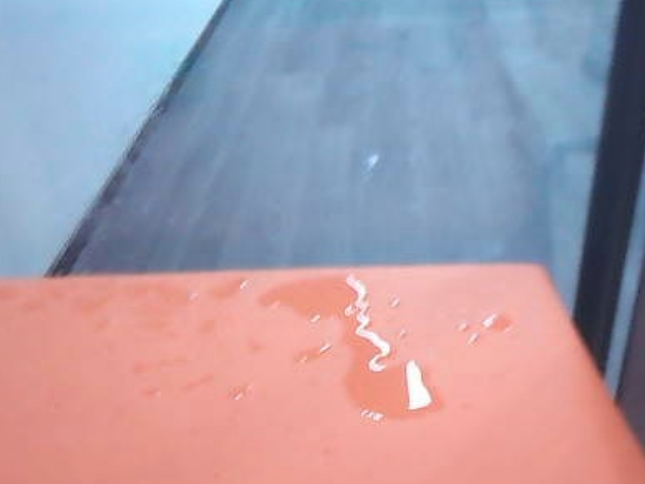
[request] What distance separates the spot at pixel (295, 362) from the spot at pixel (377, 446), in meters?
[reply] 0.079 meters
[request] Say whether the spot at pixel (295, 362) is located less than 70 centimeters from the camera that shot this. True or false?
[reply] true
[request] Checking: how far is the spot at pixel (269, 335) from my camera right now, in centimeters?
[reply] 44.5 centimeters
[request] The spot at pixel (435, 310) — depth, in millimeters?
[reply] 453 millimeters
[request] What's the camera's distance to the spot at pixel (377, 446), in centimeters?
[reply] 36.4 centimeters
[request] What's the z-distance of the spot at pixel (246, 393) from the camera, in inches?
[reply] 16.0 inches
